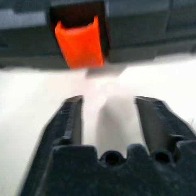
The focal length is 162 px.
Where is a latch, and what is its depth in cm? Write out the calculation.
Pixel: (80, 43)
Edge pixels: (59, 46), (100, 41)
Size in the image = √((100 − 59)² + (46 − 41)²) = 41 px
Physical size ≈ 2.7 cm
Depth = focal length × physical size ÷ size in the image = 162 × 2.7 ÷ 41 = 10.7 cm
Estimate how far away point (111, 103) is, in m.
0.124
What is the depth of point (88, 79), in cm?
13.6
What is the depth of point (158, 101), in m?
0.088
